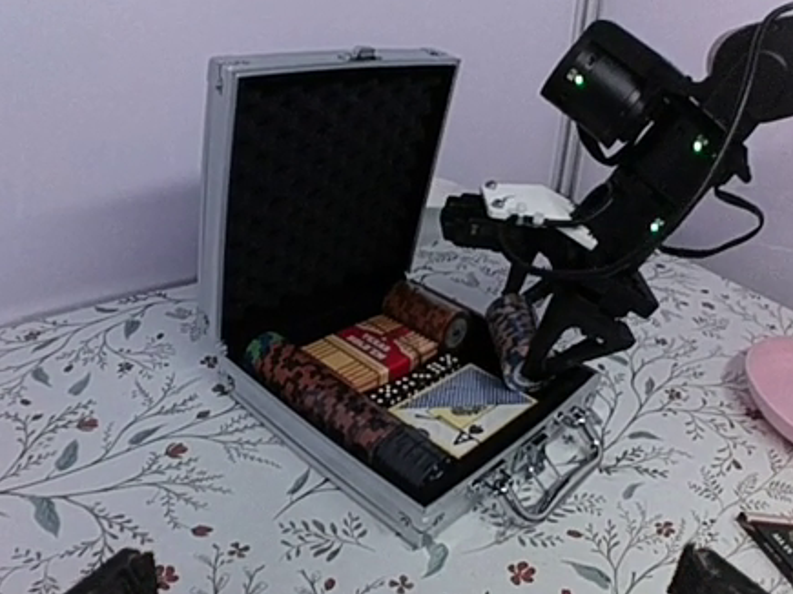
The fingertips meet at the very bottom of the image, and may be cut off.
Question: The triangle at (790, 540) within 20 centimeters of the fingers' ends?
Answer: No

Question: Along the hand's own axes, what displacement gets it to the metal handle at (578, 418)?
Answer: Right 11.6 centimeters / down 18.6 centimeters / forward 27.8 centimeters

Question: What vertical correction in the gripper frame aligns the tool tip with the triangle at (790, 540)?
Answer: Down 21.0 centimeters

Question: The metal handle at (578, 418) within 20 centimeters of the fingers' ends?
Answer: No

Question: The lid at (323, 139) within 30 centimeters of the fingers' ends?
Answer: No

